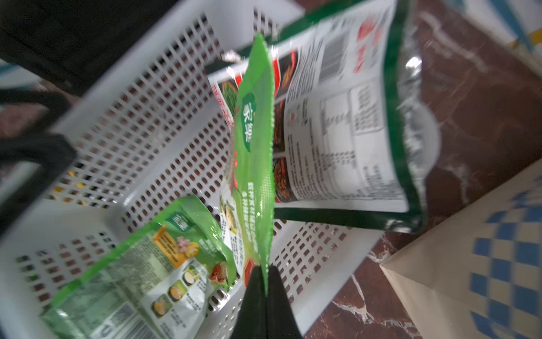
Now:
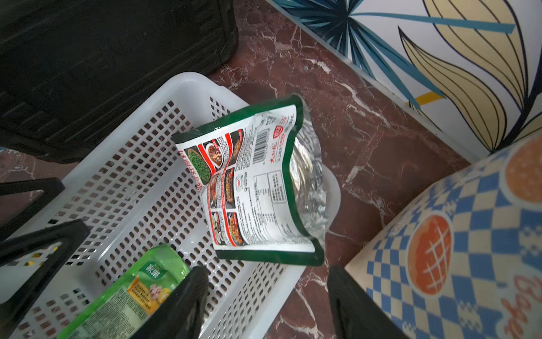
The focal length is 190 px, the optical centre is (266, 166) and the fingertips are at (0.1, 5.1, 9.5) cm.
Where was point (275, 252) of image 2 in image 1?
[337, 211]
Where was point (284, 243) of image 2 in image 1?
[355, 199]
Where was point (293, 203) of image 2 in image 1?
[399, 127]
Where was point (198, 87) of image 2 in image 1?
out of view
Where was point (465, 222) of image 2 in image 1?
out of view
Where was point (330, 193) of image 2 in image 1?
[425, 138]
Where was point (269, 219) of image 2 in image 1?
[342, 161]
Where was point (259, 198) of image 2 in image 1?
[327, 131]
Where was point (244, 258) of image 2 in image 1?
[288, 217]
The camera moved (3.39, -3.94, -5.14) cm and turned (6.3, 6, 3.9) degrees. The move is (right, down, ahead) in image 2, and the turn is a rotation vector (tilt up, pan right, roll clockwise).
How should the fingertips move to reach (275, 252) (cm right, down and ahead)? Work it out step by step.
Match in image 1: (337, 211)
Lens distortion: small
With the camera's turn undone = (337, 211) rotated by (-6.3, -6, -3.9) degrees = (320, 227)
Shift in x = 320 − 275 = 45 px
Pixels from centre = 320 − 266 = 54 px
Depth = (focal length × move right − pixels from centre × move ahead) ÷ shift = (190 × 3.39 − 54 × (-5.14)) ÷ 45 = (644.1 − (-277.56)) ÷ 45 = 921.66 ÷ 45 = 20.5 cm
Right of the camera ≈ 1.0 cm
Down from the camera ≈ 8.6 cm
Offset = (right, down, depth) − fingertips = (1.0, 8.6, 20.5) − (0.1, 5.1, 9.5) = (0.9, 3.5, 11.0) cm
If I closed now, would that point be between the fingertips? no
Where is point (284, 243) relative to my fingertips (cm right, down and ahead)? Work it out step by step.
Match in image 1: (355, 199)
Lens distortion: small
With the camera's turn undone = (355, 199) rotated by (-6.3, -6, -3.9) degrees = (336, 214)
Shift in x = 336 − 284 = 52 px
Pixels from centre = 336 − 266 = 70 px
Depth = (focal length × move right − pixels from centre × move ahead) ÷ shift = (190 × 3.39 − 70 × (-5.14)) ÷ 52 = (644.1 − (-359.8)) ÷ 52 = 1003.9 ÷ 52 = 19.3 cm
Right of the camera ≈ 1.8 cm
Down from the camera ≈ 7.3 cm
Offset = (right, down, depth) − fingertips = (1.8, 7.3, 19.3) − (0.1, 5.1, 9.5) = (1.7, 2.2, 9.8) cm
If I closed now, would that point be between the fingertips? no
